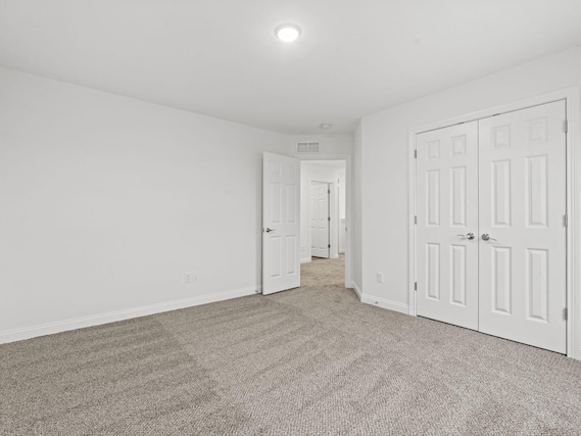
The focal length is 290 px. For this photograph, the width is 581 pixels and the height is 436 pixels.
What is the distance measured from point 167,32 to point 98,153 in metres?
1.63

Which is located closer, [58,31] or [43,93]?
[58,31]

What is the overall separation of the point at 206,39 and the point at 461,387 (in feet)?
9.94

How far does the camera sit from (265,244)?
14.1ft

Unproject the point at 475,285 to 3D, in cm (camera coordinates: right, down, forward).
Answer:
(181, 66, 292)

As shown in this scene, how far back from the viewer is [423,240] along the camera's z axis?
331 centimetres

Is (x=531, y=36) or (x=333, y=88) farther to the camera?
(x=333, y=88)

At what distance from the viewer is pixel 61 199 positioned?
286 centimetres

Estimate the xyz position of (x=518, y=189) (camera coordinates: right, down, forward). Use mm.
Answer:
(2021, -255, 2646)

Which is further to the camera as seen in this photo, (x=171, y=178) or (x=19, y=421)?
(x=171, y=178)

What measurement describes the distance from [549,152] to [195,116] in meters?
3.72

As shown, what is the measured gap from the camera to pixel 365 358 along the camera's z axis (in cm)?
233

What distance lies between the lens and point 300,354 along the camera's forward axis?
2404 millimetres

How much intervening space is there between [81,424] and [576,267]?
3.56m

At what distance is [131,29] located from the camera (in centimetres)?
207

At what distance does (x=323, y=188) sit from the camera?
27.0 ft

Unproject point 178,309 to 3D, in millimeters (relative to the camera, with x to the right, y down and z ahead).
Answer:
(-1380, 1124, 3573)

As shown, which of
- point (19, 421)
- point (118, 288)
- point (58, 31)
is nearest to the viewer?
point (19, 421)

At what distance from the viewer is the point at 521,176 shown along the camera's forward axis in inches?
103

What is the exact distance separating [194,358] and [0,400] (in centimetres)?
116

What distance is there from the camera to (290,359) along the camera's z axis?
2319mm

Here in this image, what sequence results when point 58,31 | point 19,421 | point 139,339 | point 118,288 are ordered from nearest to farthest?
1. point 19,421
2. point 58,31
3. point 139,339
4. point 118,288

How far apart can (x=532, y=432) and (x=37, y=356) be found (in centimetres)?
340
